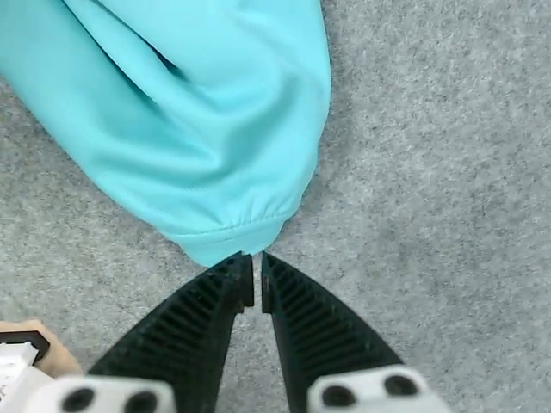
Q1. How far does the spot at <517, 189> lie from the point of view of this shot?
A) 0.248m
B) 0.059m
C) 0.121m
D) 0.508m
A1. A

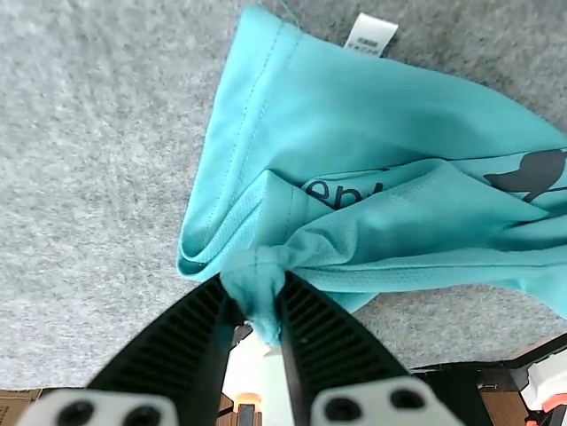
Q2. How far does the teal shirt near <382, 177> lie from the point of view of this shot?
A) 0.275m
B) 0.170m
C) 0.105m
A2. B

